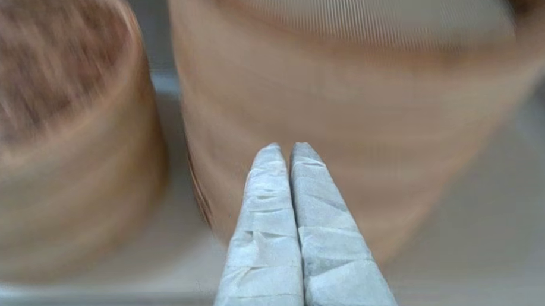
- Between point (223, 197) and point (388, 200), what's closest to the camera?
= point (388, 200)
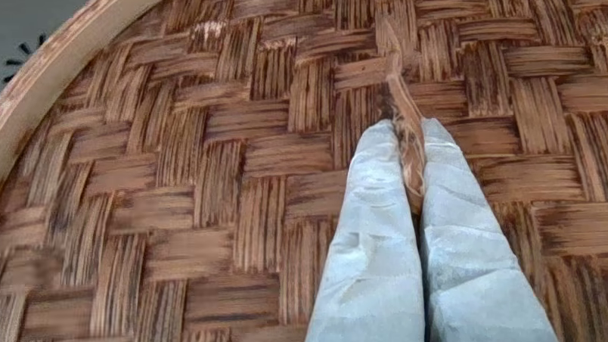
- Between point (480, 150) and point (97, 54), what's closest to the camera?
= point (480, 150)
